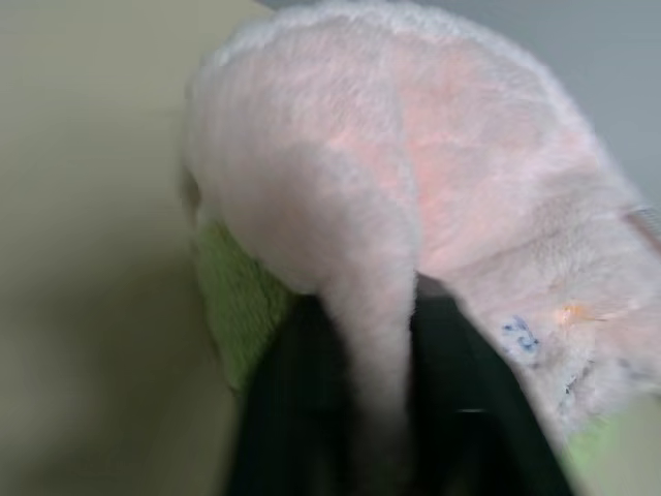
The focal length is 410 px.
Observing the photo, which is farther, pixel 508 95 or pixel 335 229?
pixel 508 95

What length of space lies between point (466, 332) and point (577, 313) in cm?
7.4

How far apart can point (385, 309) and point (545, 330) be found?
0.244 feet

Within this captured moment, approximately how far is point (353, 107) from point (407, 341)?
4.7 cm

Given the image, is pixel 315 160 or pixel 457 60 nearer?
pixel 315 160

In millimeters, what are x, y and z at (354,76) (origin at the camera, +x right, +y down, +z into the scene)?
(5, -37, 87)

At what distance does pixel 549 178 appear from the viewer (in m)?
0.122

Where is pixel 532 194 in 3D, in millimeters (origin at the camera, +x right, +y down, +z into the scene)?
(59, -16, 119)

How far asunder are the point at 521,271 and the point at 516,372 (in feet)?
0.184

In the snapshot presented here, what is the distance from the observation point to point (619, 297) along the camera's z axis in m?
0.117

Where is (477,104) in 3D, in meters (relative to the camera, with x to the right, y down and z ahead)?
(0.041, -0.041, 0.114)

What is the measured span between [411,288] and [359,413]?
0.070 ft

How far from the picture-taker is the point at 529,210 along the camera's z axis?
0.388 feet

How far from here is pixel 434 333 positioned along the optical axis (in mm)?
63

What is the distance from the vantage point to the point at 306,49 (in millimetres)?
87

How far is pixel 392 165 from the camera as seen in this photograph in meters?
0.083

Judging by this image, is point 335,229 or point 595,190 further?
point 595,190

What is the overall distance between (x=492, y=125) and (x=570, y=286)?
0.169 feet

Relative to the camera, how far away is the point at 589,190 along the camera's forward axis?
12.4 cm

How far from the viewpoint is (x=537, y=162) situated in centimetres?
12.0

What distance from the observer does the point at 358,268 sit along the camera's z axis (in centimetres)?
6.6
